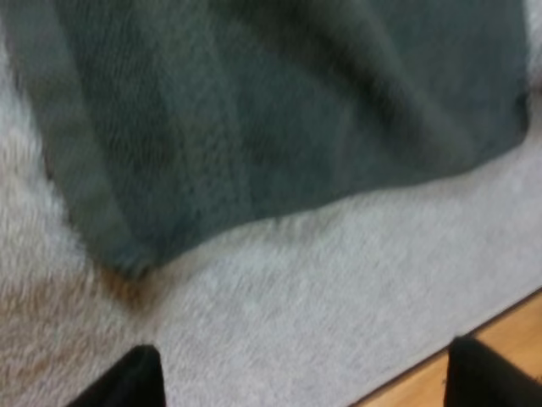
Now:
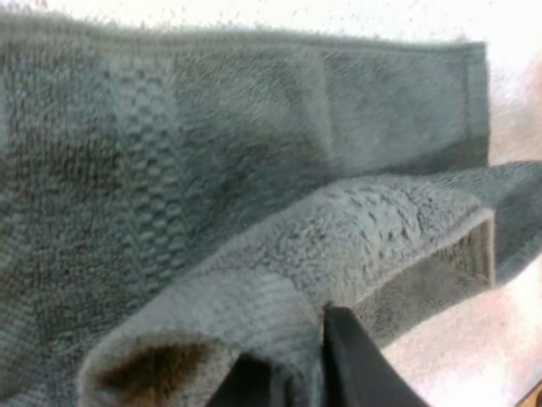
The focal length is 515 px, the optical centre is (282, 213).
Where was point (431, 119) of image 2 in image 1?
out of view
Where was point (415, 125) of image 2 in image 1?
out of view
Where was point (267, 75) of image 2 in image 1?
out of view
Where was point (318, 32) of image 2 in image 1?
out of view
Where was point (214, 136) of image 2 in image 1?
out of view
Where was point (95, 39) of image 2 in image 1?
out of view
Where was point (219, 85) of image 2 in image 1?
out of view
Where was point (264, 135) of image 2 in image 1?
out of view
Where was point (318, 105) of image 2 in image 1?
out of view
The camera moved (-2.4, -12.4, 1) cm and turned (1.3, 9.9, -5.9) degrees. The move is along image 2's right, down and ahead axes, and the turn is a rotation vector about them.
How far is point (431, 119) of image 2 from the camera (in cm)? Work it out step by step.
In image 1: out of view, so can't triangulate
Depth: about 19.8 cm
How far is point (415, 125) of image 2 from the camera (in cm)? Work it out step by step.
In image 1: out of view, so can't triangulate
Depth: about 19.1 cm
